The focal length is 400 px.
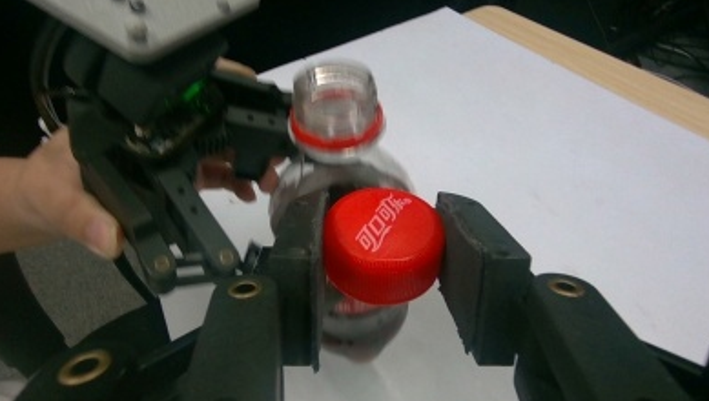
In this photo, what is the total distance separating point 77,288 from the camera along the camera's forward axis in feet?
3.314

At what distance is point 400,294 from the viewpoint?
0.285 feet

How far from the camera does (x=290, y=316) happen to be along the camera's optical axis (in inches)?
2.95

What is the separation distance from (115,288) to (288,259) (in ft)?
3.727

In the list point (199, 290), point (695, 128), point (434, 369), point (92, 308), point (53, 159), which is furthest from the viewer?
point (92, 308)

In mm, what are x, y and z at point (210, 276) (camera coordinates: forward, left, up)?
(141, 52, -27)

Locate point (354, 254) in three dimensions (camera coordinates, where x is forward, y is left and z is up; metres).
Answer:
(0.086, 0.000, -0.012)

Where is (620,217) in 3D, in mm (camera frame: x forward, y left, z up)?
(322, -214, -14)

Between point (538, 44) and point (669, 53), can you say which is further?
point (669, 53)

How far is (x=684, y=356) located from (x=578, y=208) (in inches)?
4.88

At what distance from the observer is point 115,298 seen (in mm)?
988

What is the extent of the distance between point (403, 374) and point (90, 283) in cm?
106.4

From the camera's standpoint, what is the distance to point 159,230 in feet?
0.466

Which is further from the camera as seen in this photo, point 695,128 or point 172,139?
point 695,128

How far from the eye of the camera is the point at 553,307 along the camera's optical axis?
65mm

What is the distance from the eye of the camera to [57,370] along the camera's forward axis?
54 millimetres

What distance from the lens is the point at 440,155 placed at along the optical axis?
386 mm

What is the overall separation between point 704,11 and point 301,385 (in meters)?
2.120

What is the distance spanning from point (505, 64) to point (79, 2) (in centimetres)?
46.7

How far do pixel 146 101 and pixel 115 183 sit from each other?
0.105 feet

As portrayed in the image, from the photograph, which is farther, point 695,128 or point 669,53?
point 669,53

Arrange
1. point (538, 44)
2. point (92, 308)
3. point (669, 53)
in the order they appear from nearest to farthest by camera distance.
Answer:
point (538, 44), point (92, 308), point (669, 53)

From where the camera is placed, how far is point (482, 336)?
0.078 meters
